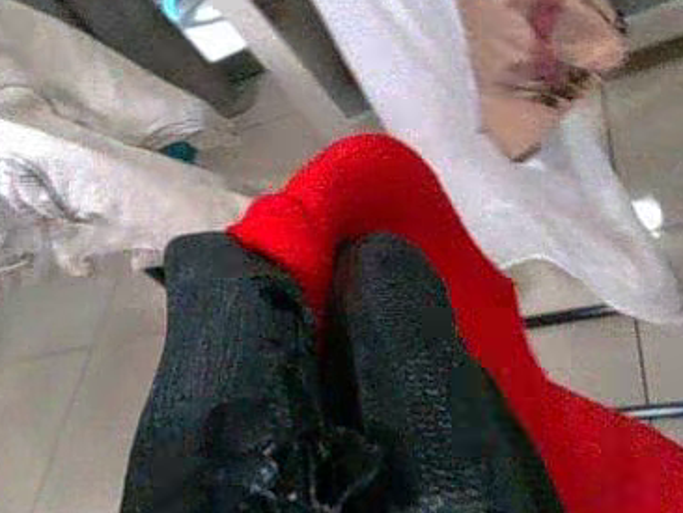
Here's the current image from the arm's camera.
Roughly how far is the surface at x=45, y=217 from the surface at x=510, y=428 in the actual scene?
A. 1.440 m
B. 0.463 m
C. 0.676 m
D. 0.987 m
C.

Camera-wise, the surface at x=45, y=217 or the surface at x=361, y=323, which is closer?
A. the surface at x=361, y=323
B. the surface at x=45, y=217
A.

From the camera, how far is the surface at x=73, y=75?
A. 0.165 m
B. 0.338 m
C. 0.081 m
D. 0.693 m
D.

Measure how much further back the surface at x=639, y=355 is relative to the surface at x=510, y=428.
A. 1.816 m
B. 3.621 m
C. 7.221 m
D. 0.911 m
D.

